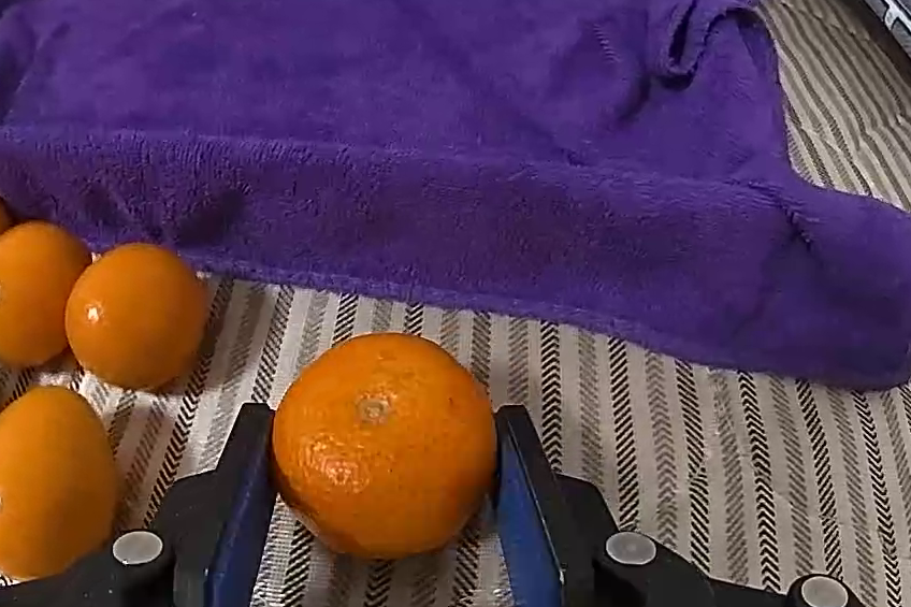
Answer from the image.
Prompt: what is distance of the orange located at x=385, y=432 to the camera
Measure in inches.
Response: It's about 3.9 inches away.

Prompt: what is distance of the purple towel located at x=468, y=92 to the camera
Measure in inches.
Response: It's about 7.8 inches away.

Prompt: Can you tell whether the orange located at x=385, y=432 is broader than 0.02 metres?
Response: Yes.

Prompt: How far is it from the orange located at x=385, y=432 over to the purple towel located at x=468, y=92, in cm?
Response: 12.8 centimetres or so.

